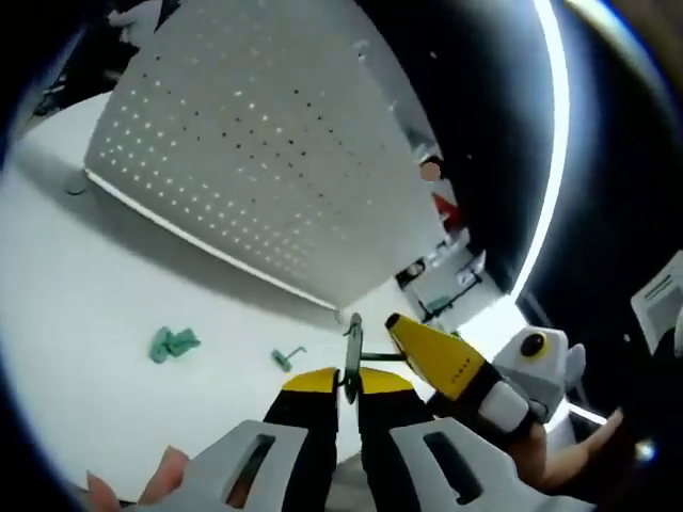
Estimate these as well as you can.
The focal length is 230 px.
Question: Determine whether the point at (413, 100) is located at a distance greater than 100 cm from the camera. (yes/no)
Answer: Yes.

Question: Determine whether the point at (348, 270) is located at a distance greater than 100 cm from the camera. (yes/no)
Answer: No.

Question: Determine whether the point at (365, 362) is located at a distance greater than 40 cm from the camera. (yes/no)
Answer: Yes.

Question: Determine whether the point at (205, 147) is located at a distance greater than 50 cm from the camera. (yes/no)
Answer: No.

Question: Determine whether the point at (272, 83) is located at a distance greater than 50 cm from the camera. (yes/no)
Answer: No.

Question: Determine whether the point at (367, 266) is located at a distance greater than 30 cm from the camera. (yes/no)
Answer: Yes.

